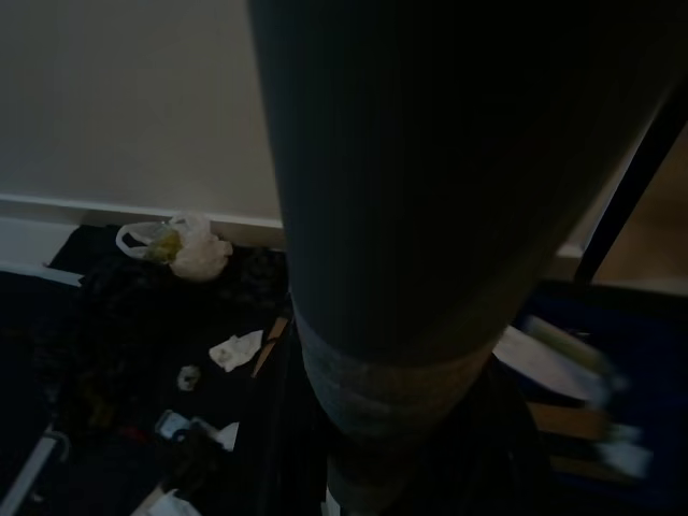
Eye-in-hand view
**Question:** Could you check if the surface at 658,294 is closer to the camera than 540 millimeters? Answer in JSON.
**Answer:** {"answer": false}

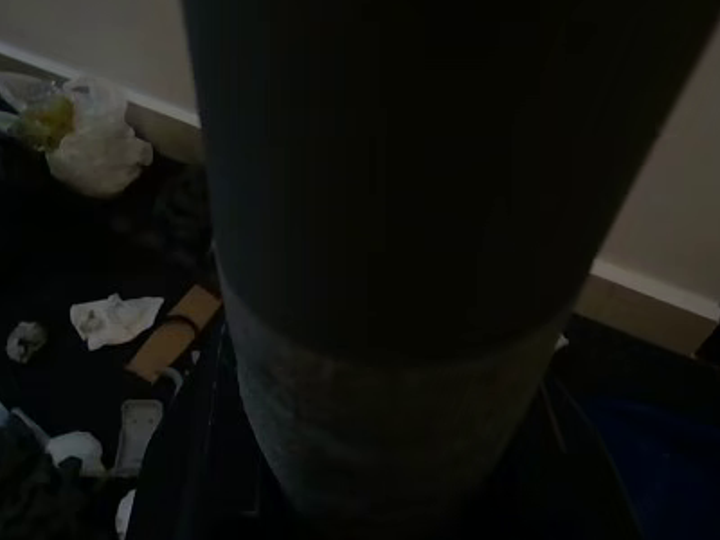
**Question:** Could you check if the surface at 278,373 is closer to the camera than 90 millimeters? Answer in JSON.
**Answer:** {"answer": true}

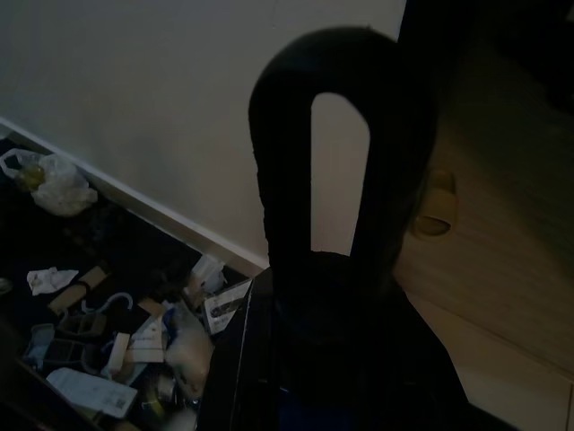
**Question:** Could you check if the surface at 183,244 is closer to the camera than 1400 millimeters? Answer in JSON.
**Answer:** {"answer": true}

